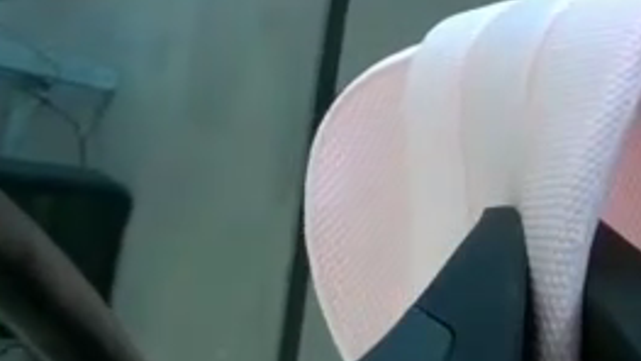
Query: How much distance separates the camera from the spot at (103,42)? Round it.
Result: Close to 3.0 metres.
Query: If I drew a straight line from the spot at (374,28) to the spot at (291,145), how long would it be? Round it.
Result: Best guess: 0.4 metres.
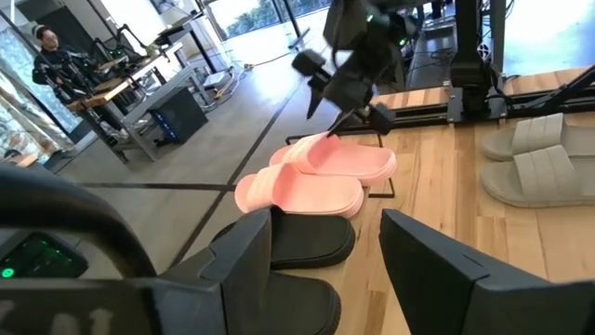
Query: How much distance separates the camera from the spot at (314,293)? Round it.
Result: Close to 0.4 metres.
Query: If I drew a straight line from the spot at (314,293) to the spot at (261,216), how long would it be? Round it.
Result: Best guess: 0.3 metres.
